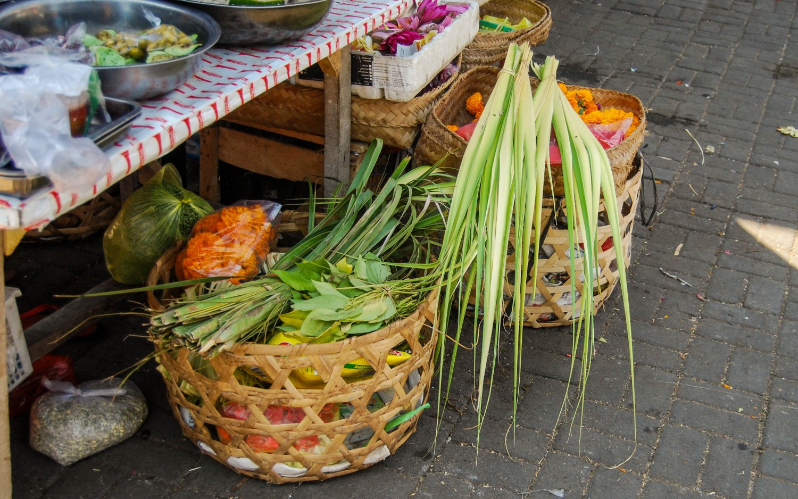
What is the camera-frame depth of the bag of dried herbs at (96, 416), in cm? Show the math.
Edge pixels: (29, 417), (146, 417)
True size across the line of sight ≈ 33.6 cm
Apparent size = 146 − 29 = 117 px
Focal length ≈ 730 px
Distance from the camera = focal length × true size ÷ apparent size = 730 × 33.6 ÷ 117 = 209.6 cm
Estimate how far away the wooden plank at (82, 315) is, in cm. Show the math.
Edge pixels: (27, 347), (124, 286)
True size across the line of sight ≈ 34.5 cm
Apparent size = √((124 − 27)² + (347 − 286)²) = 115 px
Distance from the camera = focal length × true size ÷ apparent size = 730 × 34.5 ÷ 115 = 219.0 cm
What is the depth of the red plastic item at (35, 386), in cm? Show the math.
Edge pixels: (8, 399), (72, 361)
True size across the line of sight ≈ 22.8 cm
Apparent size = √((72 − 8)² + (399 − 361)²) = 74 px
Distance from the camera = focal length × true size ÷ apparent size = 730 × 22.8 ÷ 74 = 224.9 cm
